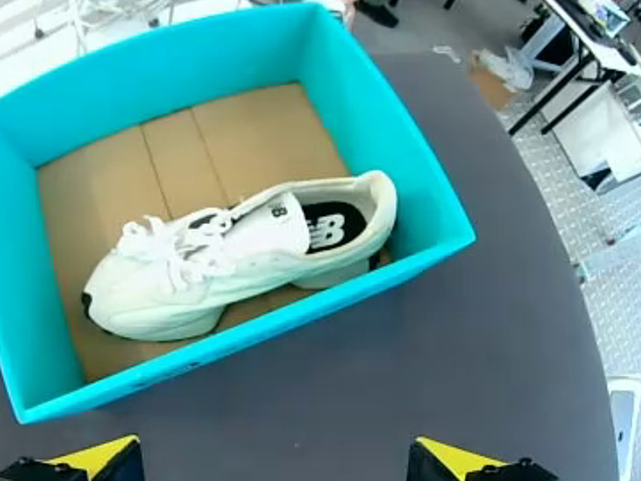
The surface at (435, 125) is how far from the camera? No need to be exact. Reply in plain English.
Its depth is about 52 cm.

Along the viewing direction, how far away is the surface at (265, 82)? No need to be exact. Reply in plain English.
Estimated at 45 cm.

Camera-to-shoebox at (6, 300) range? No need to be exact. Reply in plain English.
Somewhere near 21 cm.

